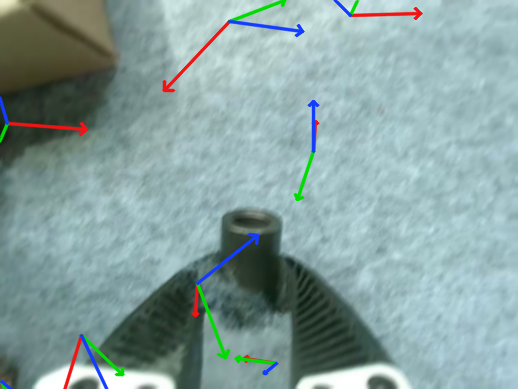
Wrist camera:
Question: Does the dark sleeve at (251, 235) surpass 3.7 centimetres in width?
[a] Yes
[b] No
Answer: b

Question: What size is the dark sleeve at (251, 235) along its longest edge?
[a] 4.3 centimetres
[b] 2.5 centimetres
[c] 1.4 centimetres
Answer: b

